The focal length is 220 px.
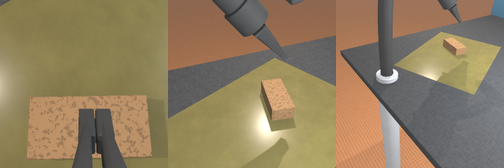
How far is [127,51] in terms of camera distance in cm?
28.5

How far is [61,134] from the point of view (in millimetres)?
233

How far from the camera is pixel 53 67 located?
280 mm

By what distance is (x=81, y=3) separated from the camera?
11.40 inches

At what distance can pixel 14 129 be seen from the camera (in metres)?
0.27

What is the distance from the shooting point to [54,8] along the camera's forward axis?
11.33 inches

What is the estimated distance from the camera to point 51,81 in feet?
0.91

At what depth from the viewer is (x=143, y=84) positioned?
28.1cm

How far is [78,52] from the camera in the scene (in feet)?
0.93
